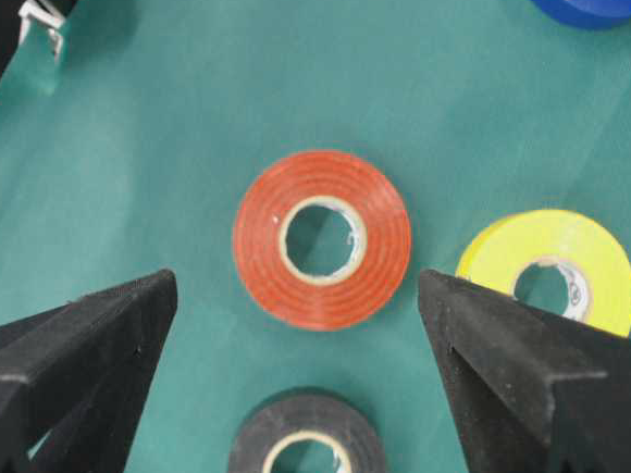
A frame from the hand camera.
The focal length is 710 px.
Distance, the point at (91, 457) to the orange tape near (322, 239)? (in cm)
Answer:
19.2
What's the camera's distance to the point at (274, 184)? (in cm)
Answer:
28.4
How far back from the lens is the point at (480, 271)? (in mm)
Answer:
291
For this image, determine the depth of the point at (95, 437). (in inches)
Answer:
4.7
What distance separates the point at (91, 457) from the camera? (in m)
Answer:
0.117
